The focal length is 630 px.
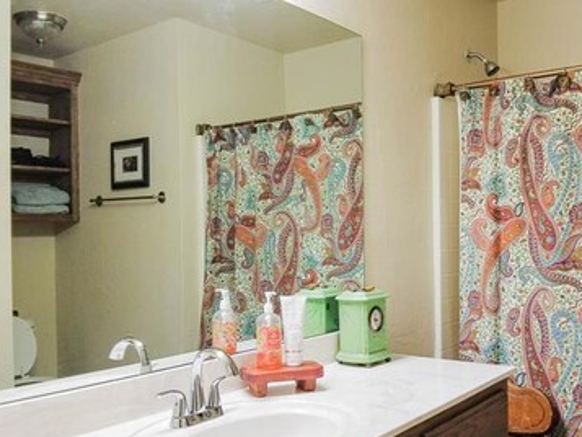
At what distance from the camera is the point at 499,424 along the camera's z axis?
1.79 m

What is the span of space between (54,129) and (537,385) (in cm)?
192

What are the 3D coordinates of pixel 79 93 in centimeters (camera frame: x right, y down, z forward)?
(-46, -27, 142)

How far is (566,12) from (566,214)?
3.96 ft

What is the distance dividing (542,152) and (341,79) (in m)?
0.84

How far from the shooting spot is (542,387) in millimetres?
2319

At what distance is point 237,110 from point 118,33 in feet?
1.40

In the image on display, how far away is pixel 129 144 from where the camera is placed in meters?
1.53

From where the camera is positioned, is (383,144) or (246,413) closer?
(246,413)

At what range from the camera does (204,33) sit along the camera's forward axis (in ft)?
5.73

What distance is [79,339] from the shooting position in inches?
55.0

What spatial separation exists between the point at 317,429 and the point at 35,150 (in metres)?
0.88

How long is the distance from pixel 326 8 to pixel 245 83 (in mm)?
425

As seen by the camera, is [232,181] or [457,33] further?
[457,33]

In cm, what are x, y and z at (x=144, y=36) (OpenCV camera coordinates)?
(-36, -44, 158)

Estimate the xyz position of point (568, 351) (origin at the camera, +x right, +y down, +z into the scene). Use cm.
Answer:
(103, 49, 226)

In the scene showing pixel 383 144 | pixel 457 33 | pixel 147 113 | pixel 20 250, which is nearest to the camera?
pixel 20 250

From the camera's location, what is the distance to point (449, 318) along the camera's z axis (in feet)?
8.37

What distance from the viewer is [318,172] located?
205 cm

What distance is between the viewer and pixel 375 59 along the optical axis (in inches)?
88.9

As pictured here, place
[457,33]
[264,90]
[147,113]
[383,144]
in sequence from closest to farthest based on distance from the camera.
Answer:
[147,113]
[264,90]
[383,144]
[457,33]

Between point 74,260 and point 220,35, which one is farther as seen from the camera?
point 220,35

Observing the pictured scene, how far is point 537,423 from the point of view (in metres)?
2.25
